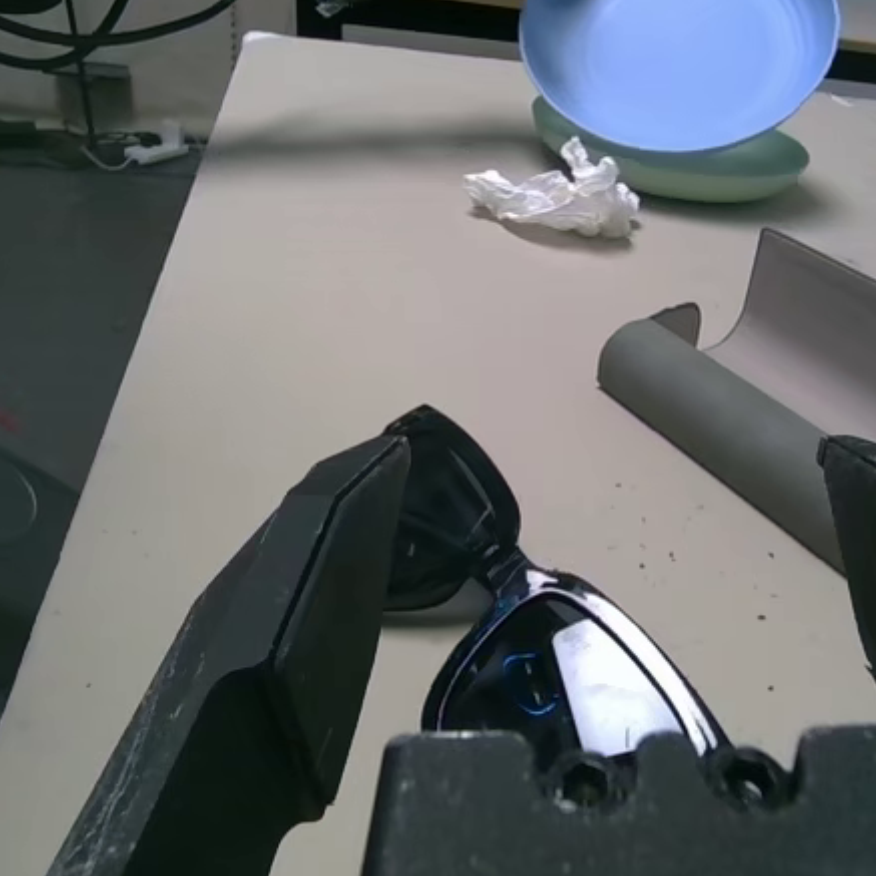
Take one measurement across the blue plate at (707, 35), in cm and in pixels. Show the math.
Real size ≈ 18.6 cm
Edges: (522, 35), (836, 35)
Apparent size = 836 − 522 = 314 px
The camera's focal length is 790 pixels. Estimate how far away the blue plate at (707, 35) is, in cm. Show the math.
Depth = focal length × real size ÷ apparent size = 790 × 18.6 ÷ 314 = 46.8 cm
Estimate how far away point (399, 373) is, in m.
0.279
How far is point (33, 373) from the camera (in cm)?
145.0
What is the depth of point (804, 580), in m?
0.229
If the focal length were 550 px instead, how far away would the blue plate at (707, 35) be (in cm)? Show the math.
Depth = focal length × real size ÷ apparent size = 550 × 18.6 ÷ 314 = 32.6 cm
